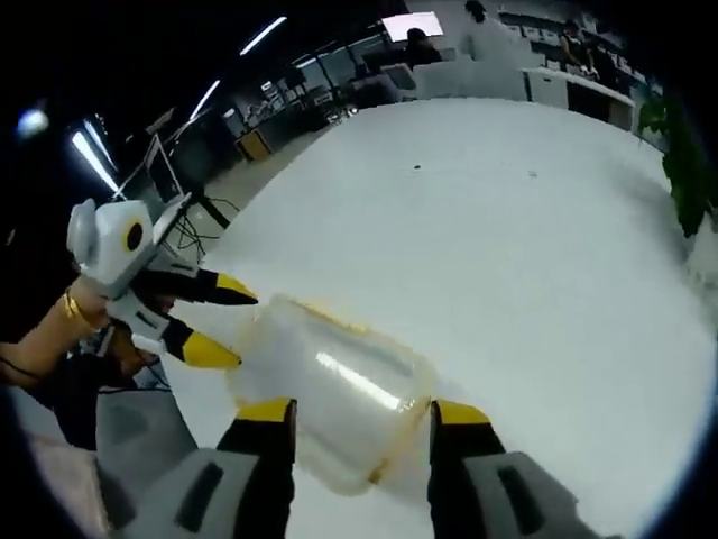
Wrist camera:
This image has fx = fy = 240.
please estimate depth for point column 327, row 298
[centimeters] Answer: 29.1 centimeters.
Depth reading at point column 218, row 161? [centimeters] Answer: Its depth is about 417.0 centimeters.
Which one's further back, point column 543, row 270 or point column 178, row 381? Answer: Point column 178, row 381 is deeper.
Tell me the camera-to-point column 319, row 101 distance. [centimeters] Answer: About 359.9 centimeters from the camera.
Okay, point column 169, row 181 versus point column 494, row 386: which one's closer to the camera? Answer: Looks like point column 494, row 386.
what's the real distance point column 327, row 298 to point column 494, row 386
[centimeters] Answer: Best guess: 21.2 centimeters.
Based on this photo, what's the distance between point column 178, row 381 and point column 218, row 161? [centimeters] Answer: They're about 577.2 centimeters apart.
